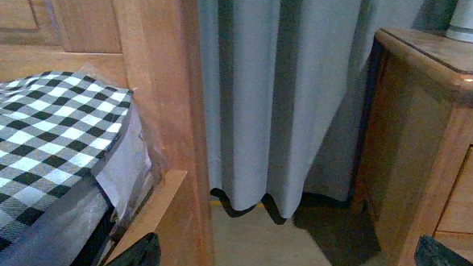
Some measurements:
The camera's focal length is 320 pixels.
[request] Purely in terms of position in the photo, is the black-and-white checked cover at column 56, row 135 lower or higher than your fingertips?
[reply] Higher.
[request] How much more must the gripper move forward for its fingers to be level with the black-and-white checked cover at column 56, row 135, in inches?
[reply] 6.0 inches.
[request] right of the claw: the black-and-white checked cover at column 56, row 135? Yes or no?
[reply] No.
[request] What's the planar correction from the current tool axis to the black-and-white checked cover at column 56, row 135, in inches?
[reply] Left by 6.4 inches, down by 0.9 inches.
